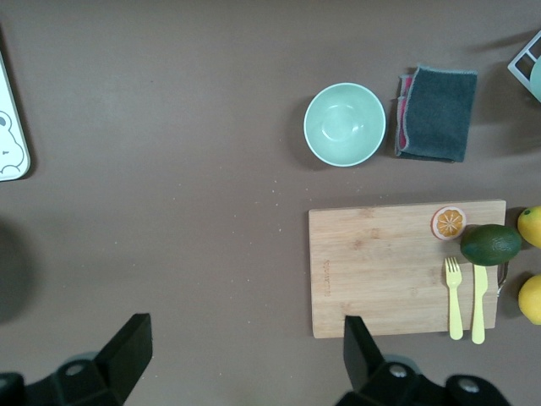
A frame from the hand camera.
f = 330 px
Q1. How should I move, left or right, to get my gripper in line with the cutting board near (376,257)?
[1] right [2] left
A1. [1] right

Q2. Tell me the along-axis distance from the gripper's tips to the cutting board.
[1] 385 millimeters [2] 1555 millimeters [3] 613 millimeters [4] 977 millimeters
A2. [1] 385 millimeters

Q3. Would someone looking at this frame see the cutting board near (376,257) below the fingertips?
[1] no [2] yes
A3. [1] no

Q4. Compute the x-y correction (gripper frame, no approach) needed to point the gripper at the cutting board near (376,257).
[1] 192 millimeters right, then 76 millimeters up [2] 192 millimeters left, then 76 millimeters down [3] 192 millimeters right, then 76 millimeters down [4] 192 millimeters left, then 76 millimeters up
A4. [3] 192 millimeters right, then 76 millimeters down

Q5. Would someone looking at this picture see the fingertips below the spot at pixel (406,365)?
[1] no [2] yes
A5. [1] no

